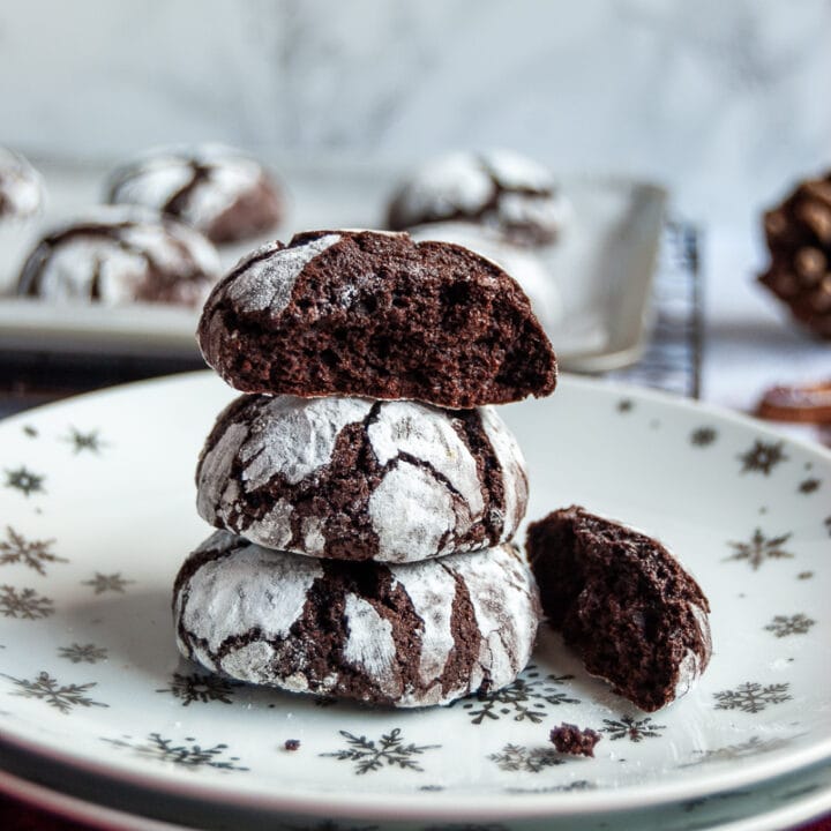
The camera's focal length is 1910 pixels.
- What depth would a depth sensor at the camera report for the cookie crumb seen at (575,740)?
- 28.2 centimetres
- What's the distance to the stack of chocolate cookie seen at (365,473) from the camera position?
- 28.7 centimetres
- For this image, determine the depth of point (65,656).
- 30.2 centimetres
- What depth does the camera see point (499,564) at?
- 30.7 centimetres
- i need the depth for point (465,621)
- 29.7 centimetres
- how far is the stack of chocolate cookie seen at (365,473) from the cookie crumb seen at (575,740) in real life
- 5.0 centimetres
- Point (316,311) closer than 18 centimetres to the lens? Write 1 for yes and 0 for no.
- 0
